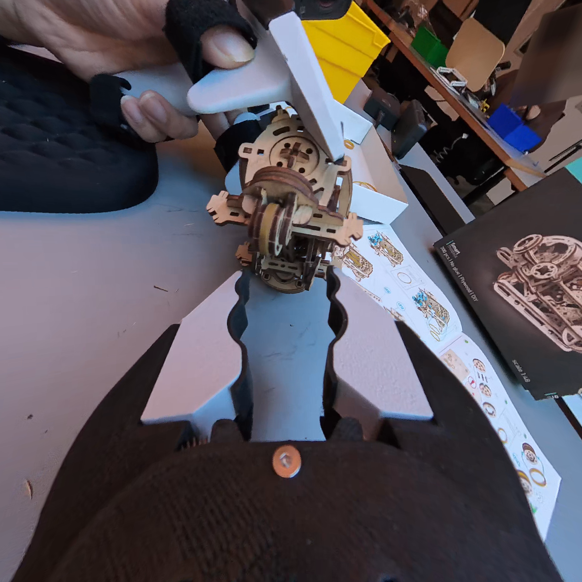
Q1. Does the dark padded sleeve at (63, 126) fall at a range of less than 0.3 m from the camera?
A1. yes

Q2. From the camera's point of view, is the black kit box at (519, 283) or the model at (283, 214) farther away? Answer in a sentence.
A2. The black kit box is more distant.

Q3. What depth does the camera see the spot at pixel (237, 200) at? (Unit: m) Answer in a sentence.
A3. That's 0.12 m.

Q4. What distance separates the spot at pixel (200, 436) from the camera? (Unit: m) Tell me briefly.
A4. About 0.07 m.

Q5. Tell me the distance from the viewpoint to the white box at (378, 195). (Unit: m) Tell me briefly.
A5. Roughly 0.26 m from the viewpoint.

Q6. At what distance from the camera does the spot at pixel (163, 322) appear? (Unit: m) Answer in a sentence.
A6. I'd estimate 0.14 m.

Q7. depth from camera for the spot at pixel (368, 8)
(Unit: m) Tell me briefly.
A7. Close to 1.66 m.

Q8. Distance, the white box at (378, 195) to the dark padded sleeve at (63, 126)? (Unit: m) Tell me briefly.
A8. Around 0.26 m.

